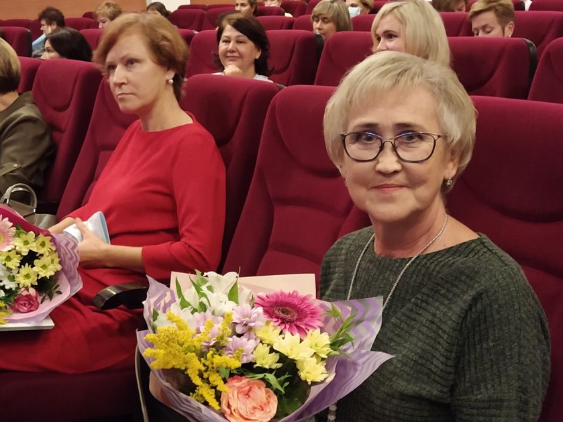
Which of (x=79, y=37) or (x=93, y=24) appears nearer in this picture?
(x=79, y=37)

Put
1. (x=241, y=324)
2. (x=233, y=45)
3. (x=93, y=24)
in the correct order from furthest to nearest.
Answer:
1. (x=93, y=24)
2. (x=233, y=45)
3. (x=241, y=324)

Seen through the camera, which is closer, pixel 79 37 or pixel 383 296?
pixel 383 296

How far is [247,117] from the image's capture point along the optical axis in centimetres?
221

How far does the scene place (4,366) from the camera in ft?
6.09

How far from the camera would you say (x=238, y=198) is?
221 cm

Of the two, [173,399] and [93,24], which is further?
[93,24]

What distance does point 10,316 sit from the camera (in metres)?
1.87

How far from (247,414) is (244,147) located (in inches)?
48.5

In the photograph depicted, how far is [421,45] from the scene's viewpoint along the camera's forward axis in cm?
319

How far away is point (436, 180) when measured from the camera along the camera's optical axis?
53.0 inches

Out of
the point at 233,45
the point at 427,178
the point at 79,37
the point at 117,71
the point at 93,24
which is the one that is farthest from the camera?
the point at 93,24

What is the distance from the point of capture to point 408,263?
1349 mm

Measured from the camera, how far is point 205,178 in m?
2.14

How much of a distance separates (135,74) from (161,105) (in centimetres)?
10

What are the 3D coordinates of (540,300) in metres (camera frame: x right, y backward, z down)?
(0.39, -1.42, 0.14)

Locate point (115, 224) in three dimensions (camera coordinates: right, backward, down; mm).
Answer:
(-395, -2198, 32)

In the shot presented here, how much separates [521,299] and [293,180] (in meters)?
0.89

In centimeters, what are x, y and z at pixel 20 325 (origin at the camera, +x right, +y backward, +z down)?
(-53, -186, 23)

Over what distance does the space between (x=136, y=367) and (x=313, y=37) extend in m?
2.73

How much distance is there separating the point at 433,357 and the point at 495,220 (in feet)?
1.20

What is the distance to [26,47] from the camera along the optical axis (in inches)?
231

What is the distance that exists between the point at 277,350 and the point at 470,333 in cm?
28
